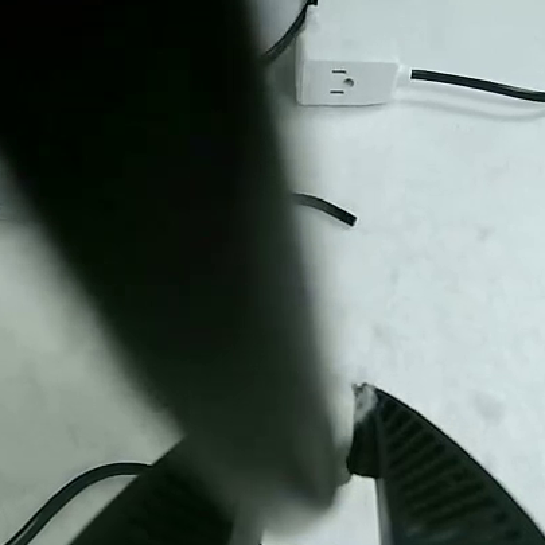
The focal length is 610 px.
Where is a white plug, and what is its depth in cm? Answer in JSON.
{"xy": [342, 70], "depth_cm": 29.3}
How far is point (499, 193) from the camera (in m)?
0.292
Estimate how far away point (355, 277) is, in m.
0.264
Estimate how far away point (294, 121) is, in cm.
29.5
